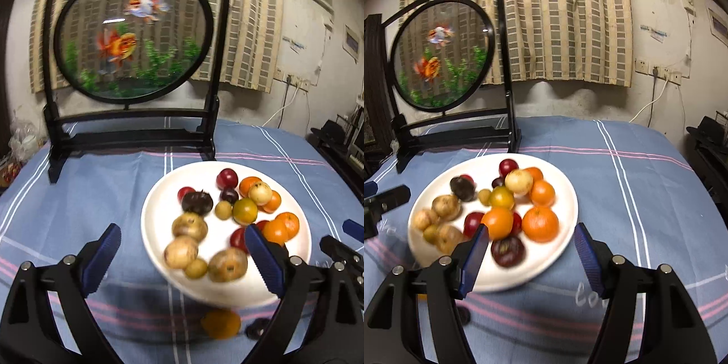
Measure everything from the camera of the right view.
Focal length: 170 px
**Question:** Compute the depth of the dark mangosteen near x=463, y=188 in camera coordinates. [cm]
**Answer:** Approximately 24.4 cm.

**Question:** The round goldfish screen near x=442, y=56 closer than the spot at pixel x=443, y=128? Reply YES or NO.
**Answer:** YES.

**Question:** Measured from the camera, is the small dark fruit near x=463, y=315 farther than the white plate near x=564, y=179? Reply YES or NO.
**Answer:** NO.

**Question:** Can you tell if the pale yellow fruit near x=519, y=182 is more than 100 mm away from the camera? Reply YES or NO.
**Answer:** YES.

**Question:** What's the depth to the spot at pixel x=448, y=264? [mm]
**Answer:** Approximately 66 mm.

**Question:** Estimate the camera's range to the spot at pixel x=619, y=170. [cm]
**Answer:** Approximately 30.5 cm.

